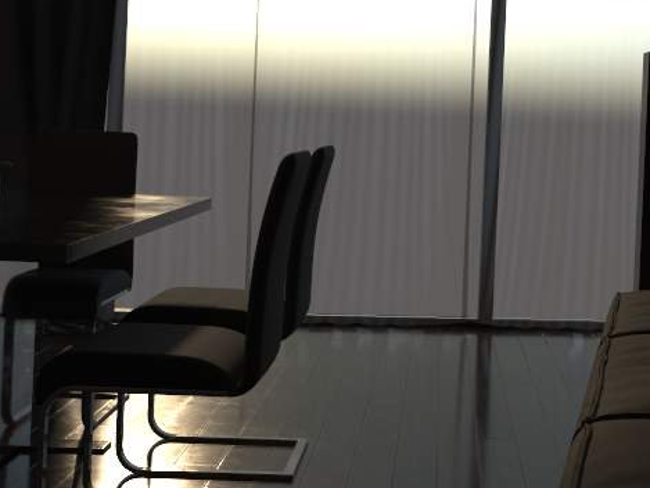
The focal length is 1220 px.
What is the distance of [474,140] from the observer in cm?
618

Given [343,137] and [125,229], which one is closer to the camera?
[125,229]

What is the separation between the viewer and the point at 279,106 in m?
6.17

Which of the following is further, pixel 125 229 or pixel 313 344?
pixel 313 344

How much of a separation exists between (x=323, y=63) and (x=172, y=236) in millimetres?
1143

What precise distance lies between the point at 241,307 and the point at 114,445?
685mm

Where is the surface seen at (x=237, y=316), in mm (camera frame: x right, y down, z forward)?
(-246, 205, 3619)

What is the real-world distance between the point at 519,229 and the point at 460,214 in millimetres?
319

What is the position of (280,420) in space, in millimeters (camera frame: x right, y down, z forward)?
(-145, 603, 4347)

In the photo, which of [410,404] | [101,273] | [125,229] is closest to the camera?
[125,229]

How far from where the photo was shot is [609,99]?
6.19 m

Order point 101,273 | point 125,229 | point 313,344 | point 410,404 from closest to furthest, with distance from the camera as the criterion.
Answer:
1. point 125,229
2. point 101,273
3. point 410,404
4. point 313,344

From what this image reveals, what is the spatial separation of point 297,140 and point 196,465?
2.69 metres

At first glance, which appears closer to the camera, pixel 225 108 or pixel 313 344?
pixel 313 344

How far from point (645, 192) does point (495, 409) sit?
1.56 meters

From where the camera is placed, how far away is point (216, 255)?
622 cm

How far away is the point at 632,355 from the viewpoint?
207 cm

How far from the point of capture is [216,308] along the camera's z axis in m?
3.63

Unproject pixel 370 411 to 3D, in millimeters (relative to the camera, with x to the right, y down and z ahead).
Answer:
(170, 599, 4504)

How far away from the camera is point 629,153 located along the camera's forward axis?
622 centimetres

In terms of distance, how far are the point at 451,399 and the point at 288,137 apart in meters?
1.96

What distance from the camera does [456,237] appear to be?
623 cm

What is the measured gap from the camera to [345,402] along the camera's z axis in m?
4.63
